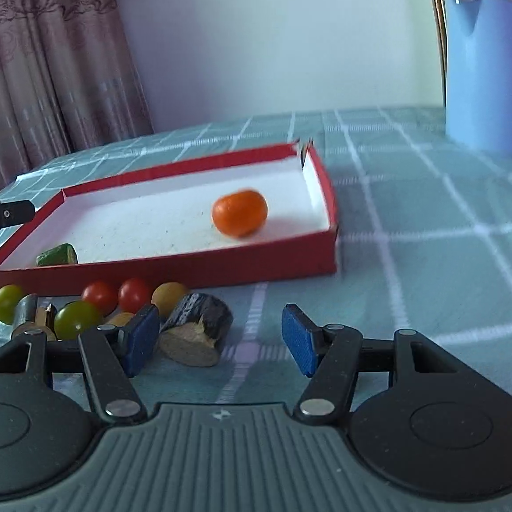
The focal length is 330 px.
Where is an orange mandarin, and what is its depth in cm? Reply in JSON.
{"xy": [240, 212], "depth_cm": 25.6}
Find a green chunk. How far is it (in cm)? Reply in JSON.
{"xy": [59, 254], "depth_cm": 26.6}
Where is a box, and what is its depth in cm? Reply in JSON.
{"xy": [180, 273], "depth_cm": 22.0}
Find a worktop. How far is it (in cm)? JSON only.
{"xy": [445, 256], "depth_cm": 19.7}
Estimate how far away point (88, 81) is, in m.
1.199
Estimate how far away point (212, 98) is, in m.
1.264
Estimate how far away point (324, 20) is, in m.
0.895
